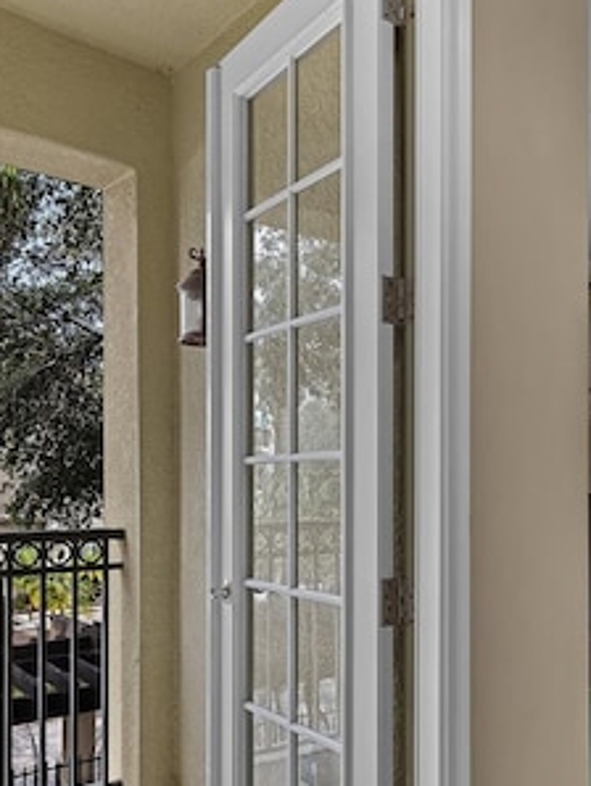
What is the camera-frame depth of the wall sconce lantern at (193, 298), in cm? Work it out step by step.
Opposite edges: (192, 248), (192, 347)
Actual size across the line of sight ≈ 31.6 cm
Size in pixels = 347 - 248 = 99 px
Focal length ≈ 750 px
Distance from the camera = focal length × actual size / size in pixels = 750 × 31.6 / 99 = 239.4 cm
